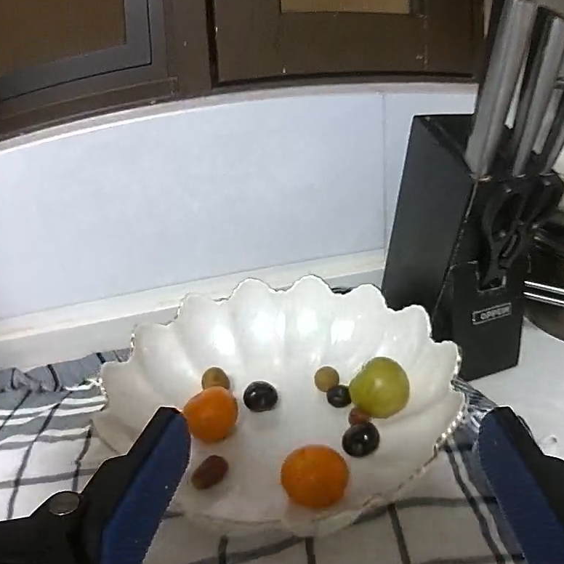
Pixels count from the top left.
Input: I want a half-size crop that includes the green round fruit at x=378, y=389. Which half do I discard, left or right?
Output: Left
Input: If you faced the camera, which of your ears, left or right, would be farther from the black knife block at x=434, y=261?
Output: Right
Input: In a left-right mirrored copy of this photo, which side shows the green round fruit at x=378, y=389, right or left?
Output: Left
